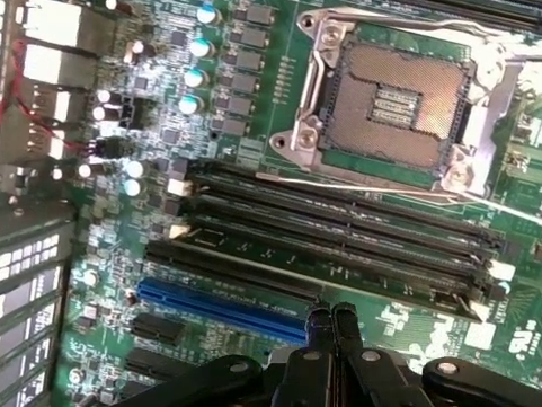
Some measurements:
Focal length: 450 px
Operator: the camera and point (24, 338) less than 380 mm apart? Return JSON.
Robot: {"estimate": true}
Operator: the camera and point (255, 2) less than 400 mm apart? Return JSON.
Robot: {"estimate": true}
Operator: the camera and point (106, 108) less than 100 mm apart? Return JSON.
Robot: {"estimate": false}
